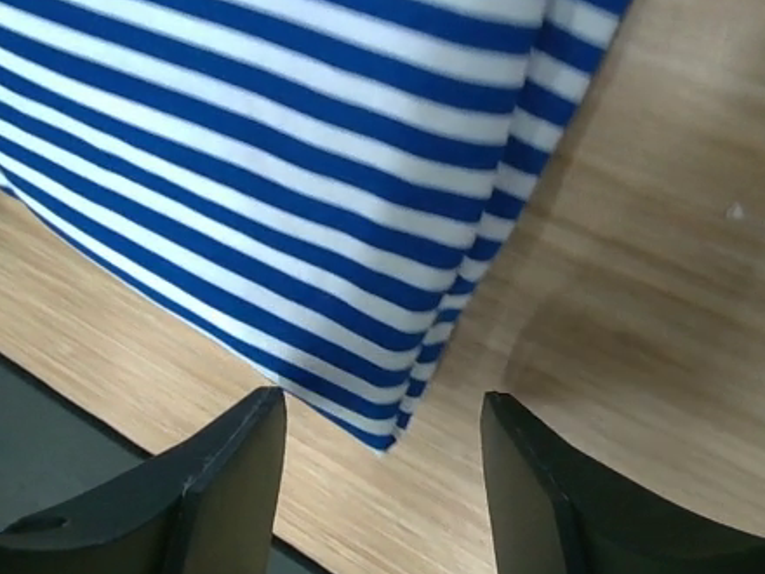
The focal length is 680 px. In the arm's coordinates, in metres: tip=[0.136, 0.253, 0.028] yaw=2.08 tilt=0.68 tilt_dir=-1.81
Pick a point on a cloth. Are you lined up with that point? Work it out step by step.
Cloth: at (291, 113)
Spot straight below the gripper: (385, 398)
Offset right in the picture: about -0.017 m
Offset up in the picture: about 0.061 m
Picture right, in the arm's axes = (cos(yaw), sin(yaw)) = (cos(2.08), sin(2.08)) = (-0.487, 0.873)
Picture up, in the arm's axes = (-sin(yaw), cos(yaw)) = (-0.873, -0.487)
Move = offset right * picture right + offset up * picture up = -0.017 * (-0.487, 0.873) + 0.061 * (-0.873, -0.487) = (-0.045, -0.045) m
New position = tip + move = (0.136, 0.253) + (-0.045, -0.045) = (0.091, 0.208) m
Length of the move = sqrt((-0.045)^2 + (-0.045)^2) = 0.064 m
Lined up (within 0.02 m)? 0.064 >= 0.02, so no
